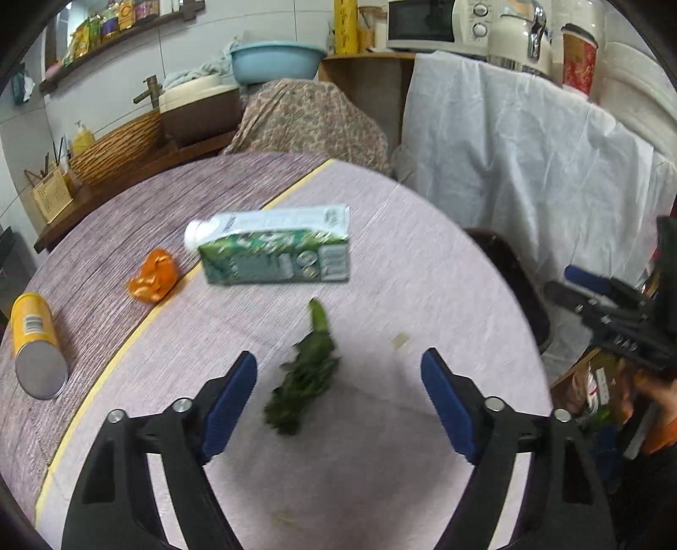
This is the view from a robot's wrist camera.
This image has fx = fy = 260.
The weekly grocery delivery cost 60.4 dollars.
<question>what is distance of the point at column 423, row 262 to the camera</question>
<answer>22 cm</answer>
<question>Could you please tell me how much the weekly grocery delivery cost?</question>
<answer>The weekly grocery delivery cost 60.4 dollars.</answer>
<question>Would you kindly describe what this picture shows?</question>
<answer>A gripper with two blue-padded fingers reaches over a round table holding a leafy green piece, a carton, a crumpled orange item and a yellow can, with kitchen items in the background.</answer>
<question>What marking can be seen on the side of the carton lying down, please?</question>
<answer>A barcode</answer>
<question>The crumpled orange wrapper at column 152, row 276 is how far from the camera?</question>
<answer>19 cm</answer>
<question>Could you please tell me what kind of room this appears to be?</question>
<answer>It appears to be a kitchen or a similar household work area.</answer>
